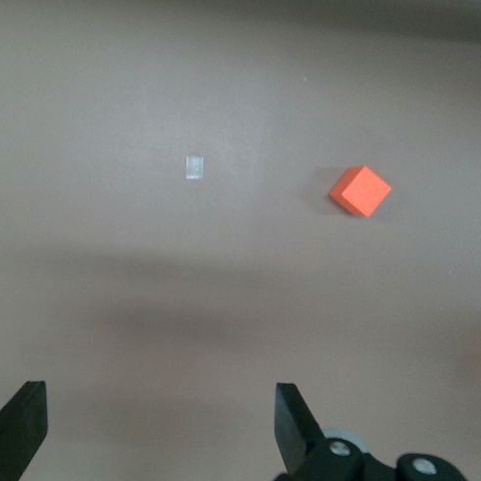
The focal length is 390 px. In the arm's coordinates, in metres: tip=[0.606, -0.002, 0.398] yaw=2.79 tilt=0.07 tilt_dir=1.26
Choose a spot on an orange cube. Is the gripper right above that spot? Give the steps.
Orange cube: at (360, 190)
Spot straight below the gripper: (178, 243)
Error right in the image: about 0.243 m
Error up in the image: about 0.071 m
Image right, in the arm's axes = (cos(yaw), sin(yaw)) = (cos(2.79), sin(2.79)) = (-0.939, 0.344)
Image up, in the arm's axes = (-sin(yaw), cos(yaw)) = (-0.344, -0.939)
Move = error right * image right + error up * image up = 0.243 * (-0.939, 0.344) + 0.071 * (-0.344, -0.939) = (-0.253, 0.017) m
New position = tip + move = (0.606, -0.002) + (-0.253, 0.017) = (0.353, 0.015) m
Length of the move = sqrt((-0.253)^2 + 0.017^2) = 0.254 m
Lined up (within 0.02 m)? 0.254 >= 0.02, so no
